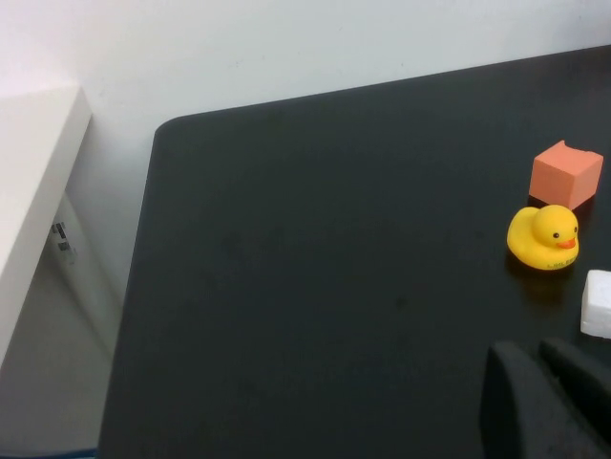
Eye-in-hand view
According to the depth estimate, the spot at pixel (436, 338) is 15.4 inches from the camera.
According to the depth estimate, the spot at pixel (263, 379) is 15.1 inches from the camera.
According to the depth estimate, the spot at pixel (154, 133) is 27.9 inches from the camera.
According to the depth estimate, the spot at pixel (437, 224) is 19.0 inches from the camera.
